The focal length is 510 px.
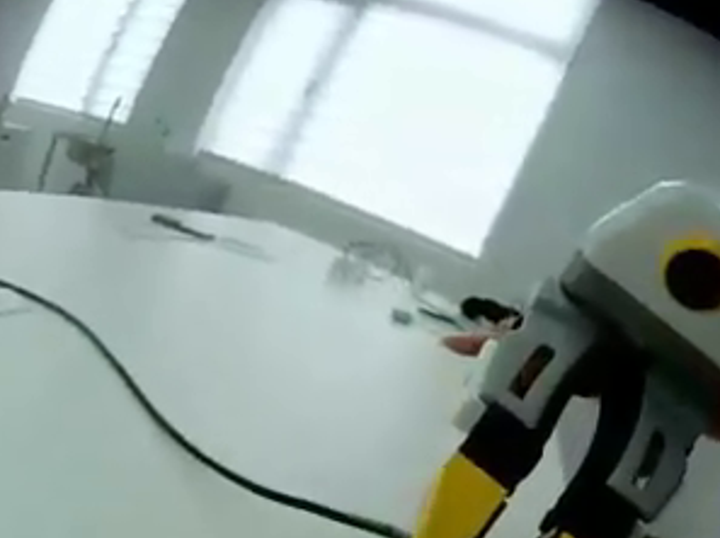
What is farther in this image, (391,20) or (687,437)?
(391,20)

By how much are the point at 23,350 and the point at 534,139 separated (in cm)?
228.3

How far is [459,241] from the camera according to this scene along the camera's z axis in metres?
2.404

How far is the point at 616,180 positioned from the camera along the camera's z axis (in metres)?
2.131

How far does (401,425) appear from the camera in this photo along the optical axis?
0.540 metres

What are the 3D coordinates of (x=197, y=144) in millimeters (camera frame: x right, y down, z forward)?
(-961, -764, 2880)

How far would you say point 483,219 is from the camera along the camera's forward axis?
2.369 meters

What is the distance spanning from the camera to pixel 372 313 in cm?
109.6

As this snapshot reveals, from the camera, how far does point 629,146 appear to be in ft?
6.947

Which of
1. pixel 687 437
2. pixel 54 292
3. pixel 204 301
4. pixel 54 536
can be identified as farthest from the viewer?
pixel 204 301

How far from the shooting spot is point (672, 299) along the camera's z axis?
0.495ft

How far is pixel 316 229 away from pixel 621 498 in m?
2.523

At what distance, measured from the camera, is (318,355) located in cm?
68.0

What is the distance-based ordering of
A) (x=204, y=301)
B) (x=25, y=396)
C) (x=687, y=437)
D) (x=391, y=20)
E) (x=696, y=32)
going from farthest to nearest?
(x=391, y=20) → (x=696, y=32) → (x=204, y=301) → (x=25, y=396) → (x=687, y=437)

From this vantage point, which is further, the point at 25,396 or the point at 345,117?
the point at 345,117

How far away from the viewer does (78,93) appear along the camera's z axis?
10.749ft

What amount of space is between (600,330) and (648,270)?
35 millimetres

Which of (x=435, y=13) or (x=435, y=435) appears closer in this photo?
(x=435, y=435)

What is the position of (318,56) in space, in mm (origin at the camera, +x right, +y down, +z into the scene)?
(-263, -1180, 2678)

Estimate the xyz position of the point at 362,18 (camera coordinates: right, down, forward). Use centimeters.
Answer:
(-4.5, -139.5, 260.6)

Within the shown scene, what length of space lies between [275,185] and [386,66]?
84.0 cm

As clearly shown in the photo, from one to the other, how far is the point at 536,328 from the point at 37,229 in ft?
2.807

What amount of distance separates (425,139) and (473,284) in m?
0.761
